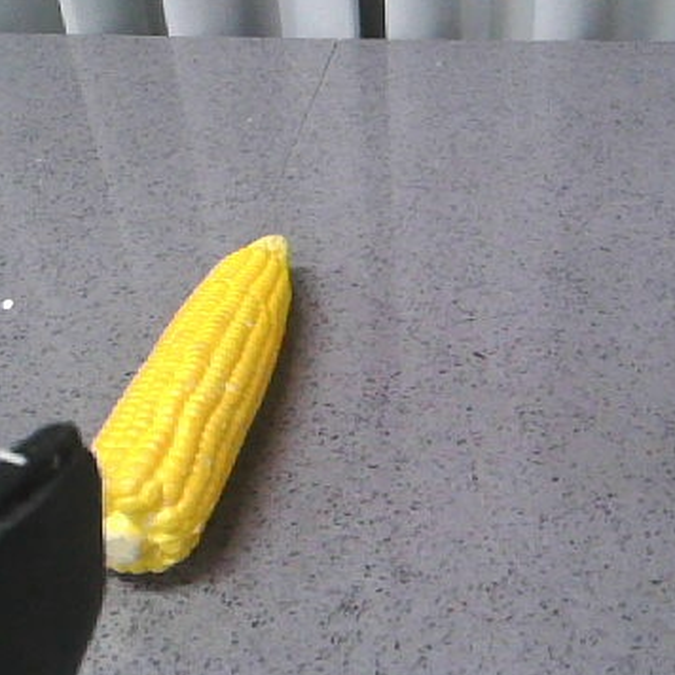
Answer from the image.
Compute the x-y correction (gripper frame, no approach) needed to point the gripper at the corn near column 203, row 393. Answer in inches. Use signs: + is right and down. (-2.7, 4.0)
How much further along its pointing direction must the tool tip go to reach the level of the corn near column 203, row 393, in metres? 0.196
